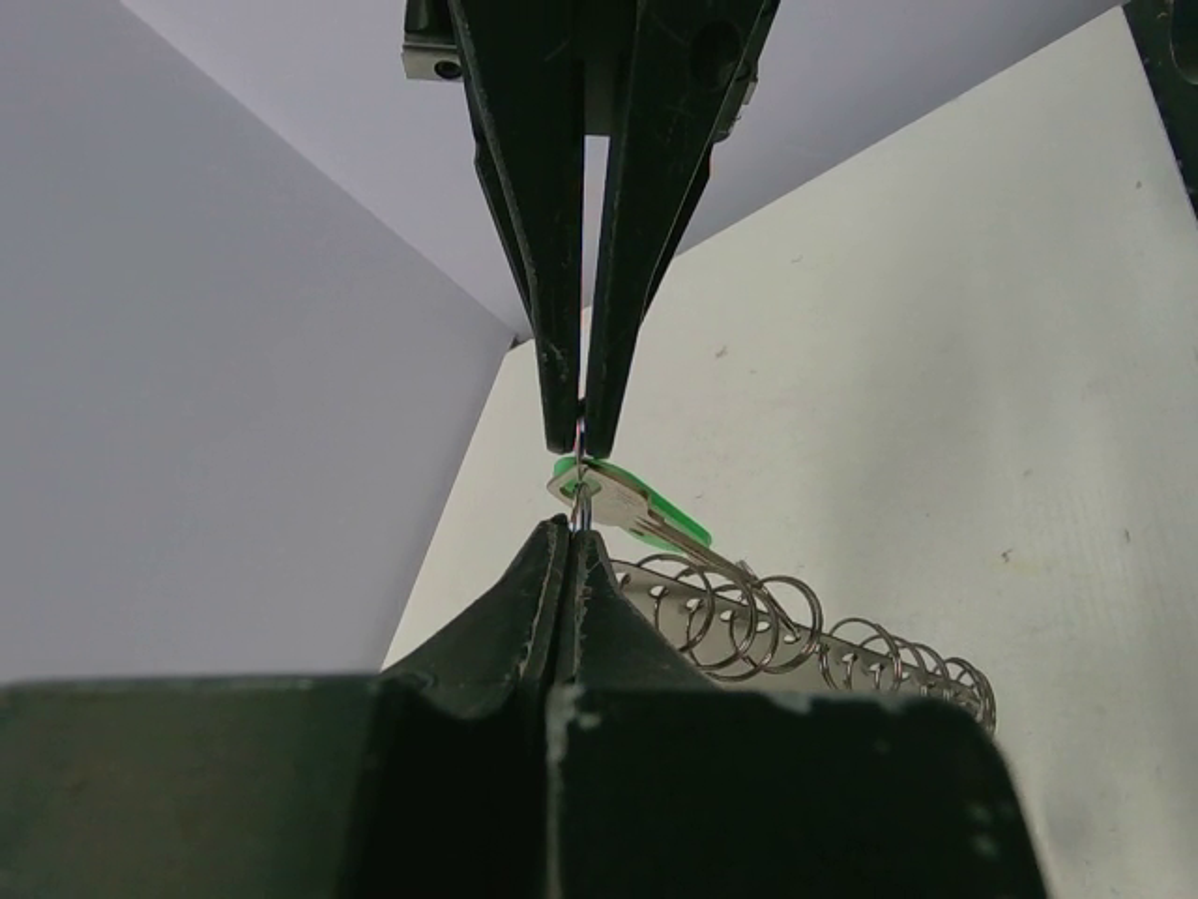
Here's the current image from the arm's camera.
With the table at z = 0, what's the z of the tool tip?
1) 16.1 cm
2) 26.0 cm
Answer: 2)
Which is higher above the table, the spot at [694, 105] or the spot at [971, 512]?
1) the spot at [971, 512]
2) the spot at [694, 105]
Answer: 2)
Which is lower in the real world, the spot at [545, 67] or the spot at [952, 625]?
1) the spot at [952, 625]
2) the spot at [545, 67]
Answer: 1)
